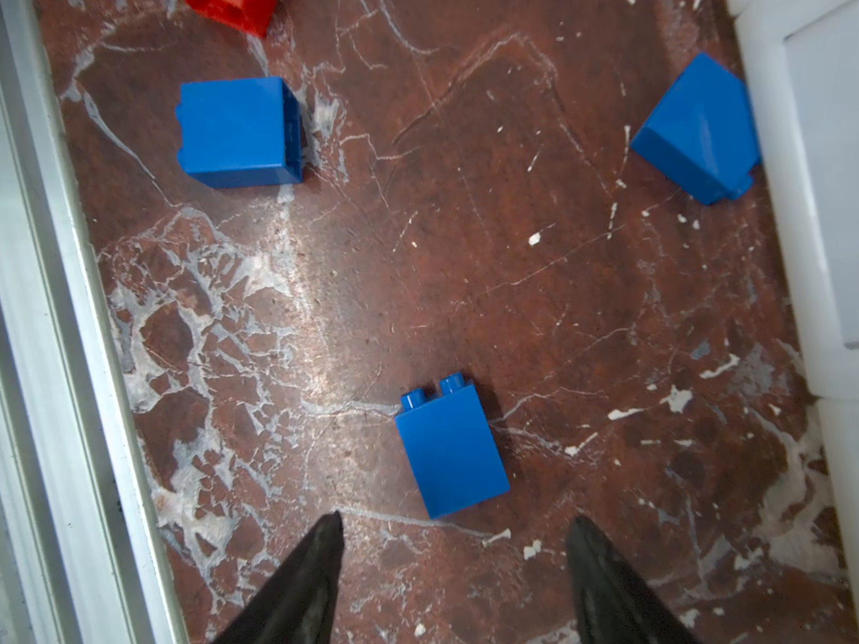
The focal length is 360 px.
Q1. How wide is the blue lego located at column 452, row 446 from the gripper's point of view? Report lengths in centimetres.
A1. 3.2

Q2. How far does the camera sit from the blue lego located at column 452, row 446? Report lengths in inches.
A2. 5.2

